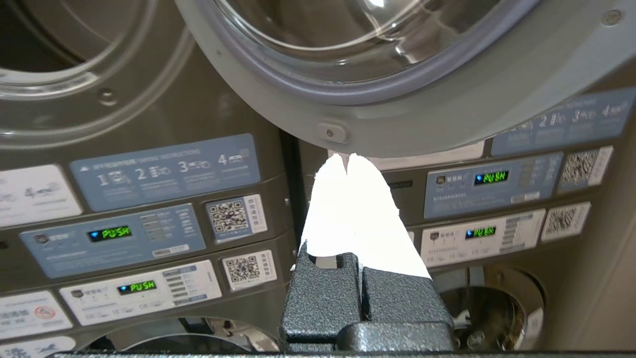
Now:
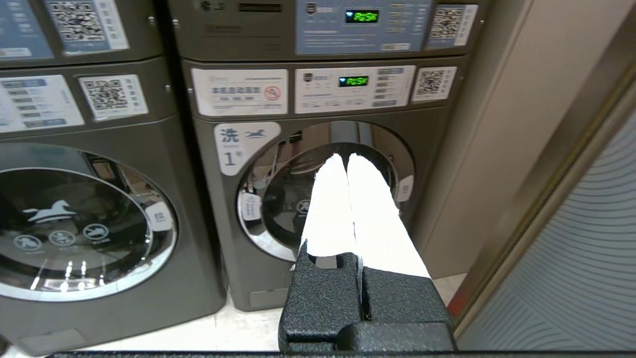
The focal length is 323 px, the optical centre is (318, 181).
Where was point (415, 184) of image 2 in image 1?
[545, 315]
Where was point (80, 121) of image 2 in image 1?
[219, 294]
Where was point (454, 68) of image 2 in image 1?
[587, 204]
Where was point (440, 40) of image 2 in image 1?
[573, 183]
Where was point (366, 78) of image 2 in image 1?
[494, 228]
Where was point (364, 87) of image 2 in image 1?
[491, 237]
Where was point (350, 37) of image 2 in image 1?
[477, 196]
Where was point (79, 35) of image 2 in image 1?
[228, 226]
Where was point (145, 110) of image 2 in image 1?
[274, 277]
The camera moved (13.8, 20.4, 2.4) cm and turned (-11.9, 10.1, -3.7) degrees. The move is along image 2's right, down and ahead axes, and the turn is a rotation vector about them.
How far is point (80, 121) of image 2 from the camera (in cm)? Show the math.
Same point in image 1: (219, 294)
Lens distortion: small
Without the rotation = (219, 294) rotated by (11.9, -10.1, 3.7) degrees = (154, 220)
Shift in y = 220 − 121 = 99 px
Pixels from centre = 220 − 181 = 39 px
Depth = (focal length × move down − pixels from centre × move ahead) ÷ shift = (323 × 20.4 − 39 × 2.4) ÷ 99 = (6589.2 − 93.6) ÷ 99 = 6495.6 ÷ 99 = 65.6 cm
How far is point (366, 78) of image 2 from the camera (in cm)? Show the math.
Same point in image 1: (494, 228)
Lens distortion: small
Without the rotation = (494, 228) rotated by (11.9, -10.1, 3.7) degrees = (423, 168)
Shift in y = 168 − 78 = 90 px
Pixels from centre = 168 − 181 = -13 px
Depth = (focal length × move down − pixels from centre × move ahead) ÷ shift = (323 × 20.4 − (-13) × 2.4) ÷ 90 = (6589.2 − (-31.2)) ÷ 90 = 6620.4 ÷ 90 = 73.6 cm
